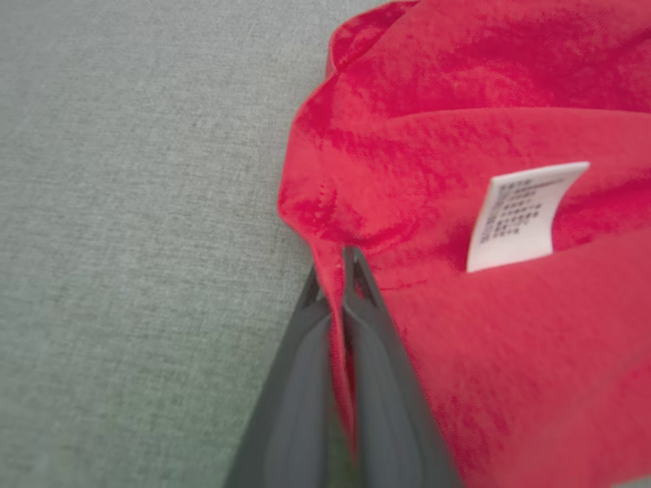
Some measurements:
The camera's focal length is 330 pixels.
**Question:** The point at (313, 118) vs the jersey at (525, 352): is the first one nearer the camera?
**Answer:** no

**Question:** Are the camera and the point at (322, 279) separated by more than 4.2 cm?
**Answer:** yes

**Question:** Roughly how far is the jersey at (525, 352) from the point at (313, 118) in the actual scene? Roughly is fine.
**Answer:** roughly 10 cm

